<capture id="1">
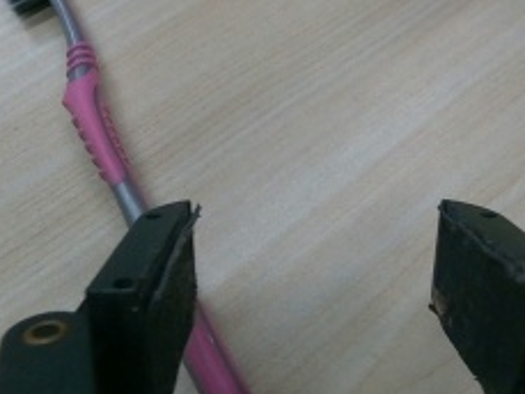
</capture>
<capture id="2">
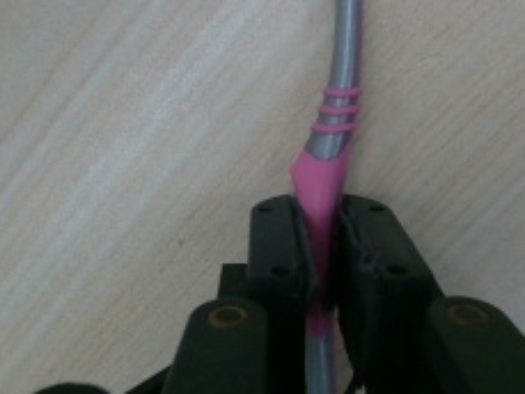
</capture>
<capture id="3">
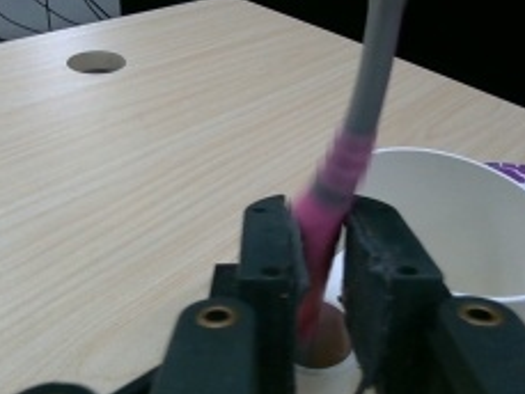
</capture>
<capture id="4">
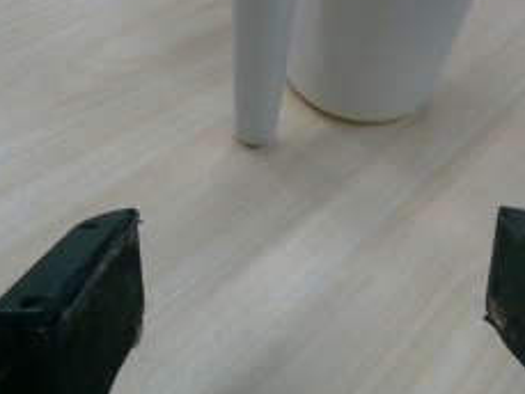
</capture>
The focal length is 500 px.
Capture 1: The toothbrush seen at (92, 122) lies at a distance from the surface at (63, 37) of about 4.1 cm.
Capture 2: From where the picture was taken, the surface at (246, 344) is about 6.4 cm away.
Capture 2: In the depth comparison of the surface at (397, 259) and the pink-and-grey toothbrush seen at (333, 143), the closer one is the surface at (397, 259).
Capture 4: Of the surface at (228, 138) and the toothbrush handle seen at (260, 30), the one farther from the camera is the surface at (228, 138).
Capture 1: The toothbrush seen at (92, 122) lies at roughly 14.0 cm from the camera.
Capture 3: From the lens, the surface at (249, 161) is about 34.5 cm away.
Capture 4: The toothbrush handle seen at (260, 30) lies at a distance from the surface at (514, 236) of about 10.4 cm.
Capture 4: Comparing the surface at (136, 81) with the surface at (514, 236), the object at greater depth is the surface at (136, 81).
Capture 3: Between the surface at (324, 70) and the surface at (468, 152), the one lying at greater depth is the surface at (324, 70).
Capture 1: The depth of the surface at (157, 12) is 16.3 cm.
